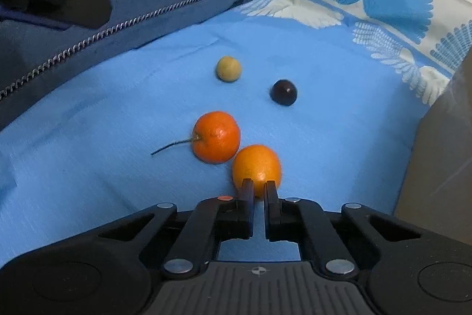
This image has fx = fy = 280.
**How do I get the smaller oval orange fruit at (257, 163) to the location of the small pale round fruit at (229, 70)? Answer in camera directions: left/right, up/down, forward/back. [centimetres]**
3.0 centimeters left; 7.9 centimeters up; 9.4 centimeters forward

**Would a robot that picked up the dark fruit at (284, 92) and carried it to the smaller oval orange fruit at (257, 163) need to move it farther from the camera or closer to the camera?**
closer

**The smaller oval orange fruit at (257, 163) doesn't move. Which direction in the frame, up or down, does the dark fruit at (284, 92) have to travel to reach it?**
down

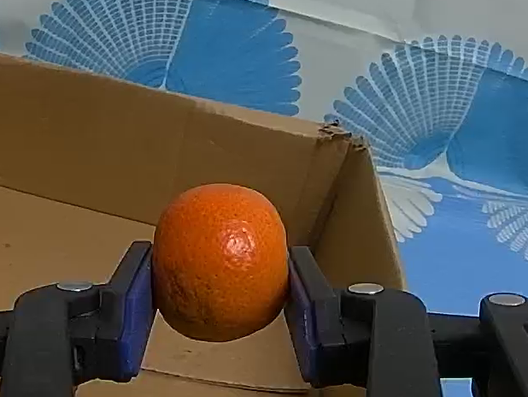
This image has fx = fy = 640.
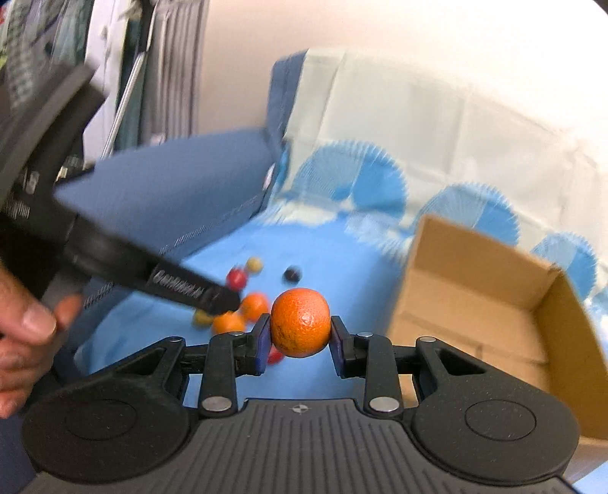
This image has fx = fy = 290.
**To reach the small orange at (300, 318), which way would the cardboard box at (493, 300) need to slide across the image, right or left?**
left

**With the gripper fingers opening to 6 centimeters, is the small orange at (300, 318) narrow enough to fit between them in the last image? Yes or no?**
yes

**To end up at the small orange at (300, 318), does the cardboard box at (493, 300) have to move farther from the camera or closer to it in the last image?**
closer

